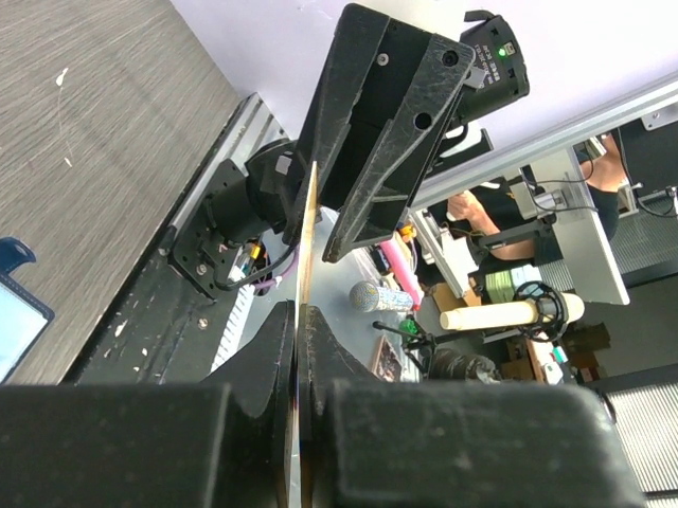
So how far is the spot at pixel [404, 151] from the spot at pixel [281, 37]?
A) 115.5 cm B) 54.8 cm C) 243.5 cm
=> B) 54.8 cm
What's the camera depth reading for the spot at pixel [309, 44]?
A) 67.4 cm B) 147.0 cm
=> A) 67.4 cm
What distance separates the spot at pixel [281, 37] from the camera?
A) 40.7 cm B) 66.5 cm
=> B) 66.5 cm
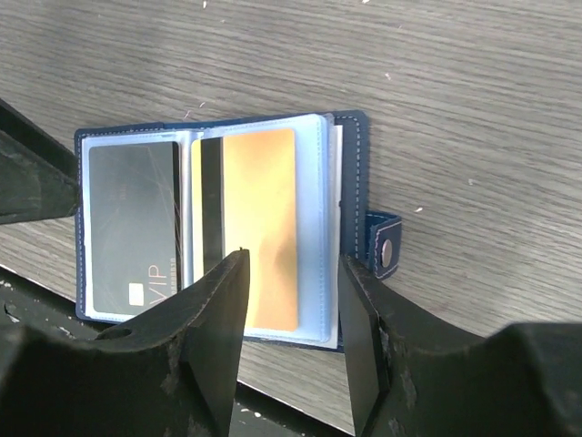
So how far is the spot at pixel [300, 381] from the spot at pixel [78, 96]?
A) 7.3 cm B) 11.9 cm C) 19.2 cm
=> C) 19.2 cm
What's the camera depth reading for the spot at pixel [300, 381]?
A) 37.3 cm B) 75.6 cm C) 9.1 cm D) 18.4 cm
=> D) 18.4 cm
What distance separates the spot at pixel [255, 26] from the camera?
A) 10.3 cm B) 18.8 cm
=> B) 18.8 cm
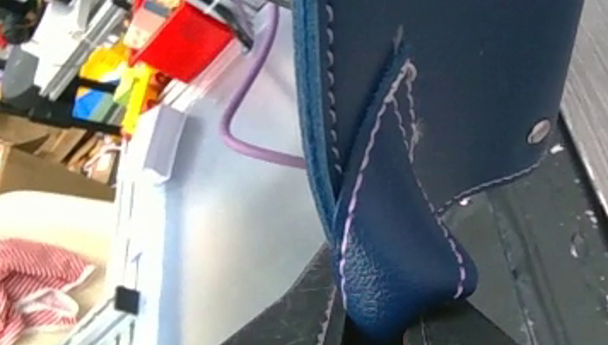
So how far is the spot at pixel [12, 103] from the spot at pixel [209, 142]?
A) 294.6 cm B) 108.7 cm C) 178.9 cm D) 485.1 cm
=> B) 108.7 cm
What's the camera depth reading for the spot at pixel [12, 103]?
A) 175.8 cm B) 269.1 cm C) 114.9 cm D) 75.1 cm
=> A) 175.8 cm
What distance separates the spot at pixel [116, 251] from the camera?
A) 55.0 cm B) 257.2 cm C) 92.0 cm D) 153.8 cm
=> C) 92.0 cm
